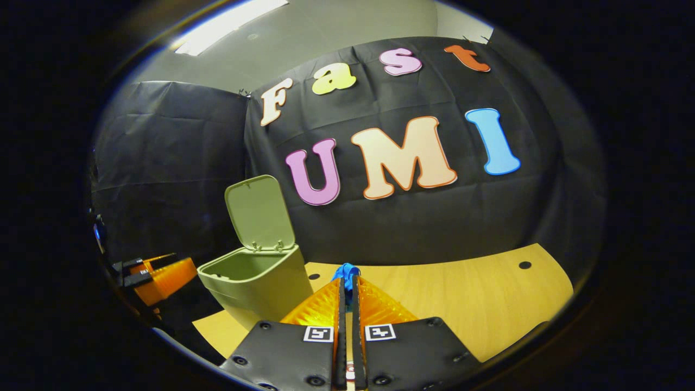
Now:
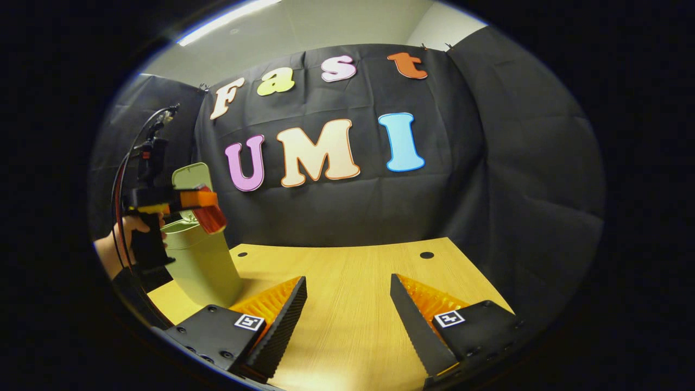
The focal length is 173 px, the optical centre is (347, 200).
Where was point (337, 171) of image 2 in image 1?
[432, 178]
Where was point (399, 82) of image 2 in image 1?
[468, 75]
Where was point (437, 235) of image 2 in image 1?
[527, 242]
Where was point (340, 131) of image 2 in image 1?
[427, 130]
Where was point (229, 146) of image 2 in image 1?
[291, 155]
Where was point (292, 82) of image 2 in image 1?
[353, 78]
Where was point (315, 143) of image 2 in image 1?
[400, 145]
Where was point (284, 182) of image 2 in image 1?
[368, 194]
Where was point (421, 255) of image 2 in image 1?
[520, 265]
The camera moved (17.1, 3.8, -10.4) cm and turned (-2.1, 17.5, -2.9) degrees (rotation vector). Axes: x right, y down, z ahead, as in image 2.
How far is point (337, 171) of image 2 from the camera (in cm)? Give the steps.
Same point in image 1: (432, 178)
Lens distortion: too large to triangulate
Depth ≈ 74.3 cm
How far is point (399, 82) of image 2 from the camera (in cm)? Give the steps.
Same point in image 1: (468, 75)
Lens distortion: too large to triangulate
Depth ≈ 65.7 cm
